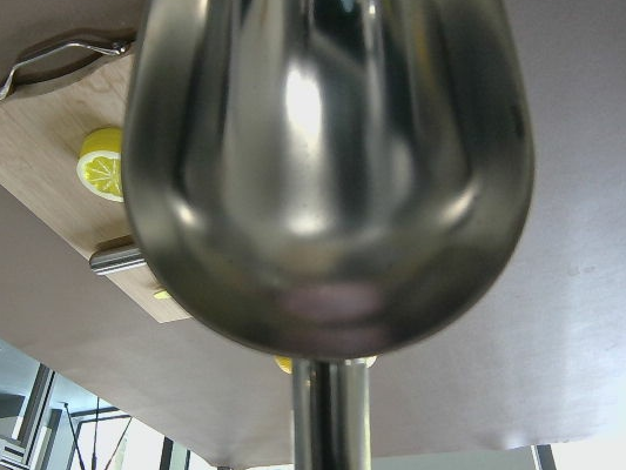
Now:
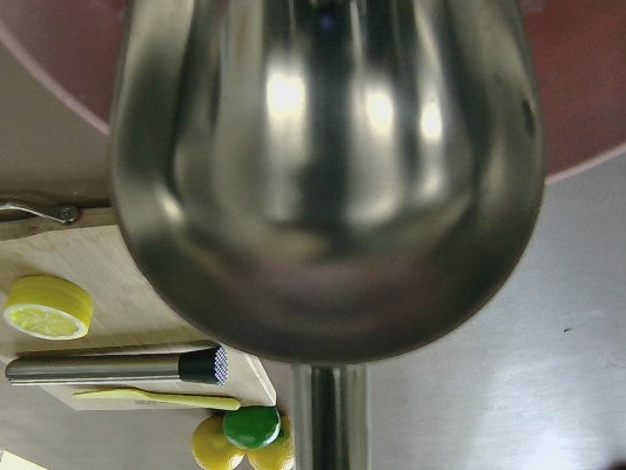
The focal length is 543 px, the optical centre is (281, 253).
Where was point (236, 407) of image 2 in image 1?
hidden
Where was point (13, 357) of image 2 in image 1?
[94, 250]
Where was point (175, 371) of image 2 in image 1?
hidden
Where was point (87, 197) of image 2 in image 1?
[134, 27]
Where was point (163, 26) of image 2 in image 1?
moved
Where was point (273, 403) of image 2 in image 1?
hidden
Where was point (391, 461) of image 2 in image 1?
[483, 373]
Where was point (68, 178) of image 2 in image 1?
[115, 4]
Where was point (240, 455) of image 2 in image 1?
hidden
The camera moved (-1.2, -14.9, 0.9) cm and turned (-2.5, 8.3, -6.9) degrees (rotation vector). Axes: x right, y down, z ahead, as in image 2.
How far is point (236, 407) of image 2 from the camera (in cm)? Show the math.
In image 1: hidden, so can't triangulate
Estimated depth ~ 57.6 cm
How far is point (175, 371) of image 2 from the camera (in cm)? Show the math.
In image 1: hidden, so can't triangulate
Estimated depth ~ 46.6 cm
